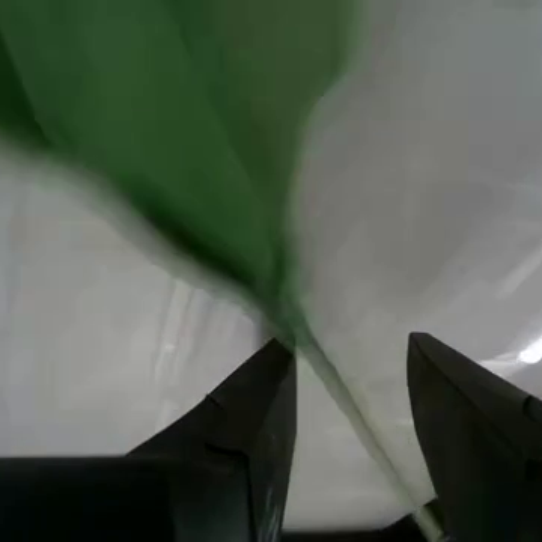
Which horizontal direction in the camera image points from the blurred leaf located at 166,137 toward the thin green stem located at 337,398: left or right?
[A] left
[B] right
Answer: [B] right
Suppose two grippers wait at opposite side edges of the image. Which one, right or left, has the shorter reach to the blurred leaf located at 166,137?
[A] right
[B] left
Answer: [B] left
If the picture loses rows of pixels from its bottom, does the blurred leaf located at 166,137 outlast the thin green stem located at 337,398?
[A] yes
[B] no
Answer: [A] yes
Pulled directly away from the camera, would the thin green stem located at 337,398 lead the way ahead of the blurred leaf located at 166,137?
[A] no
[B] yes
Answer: [B] yes
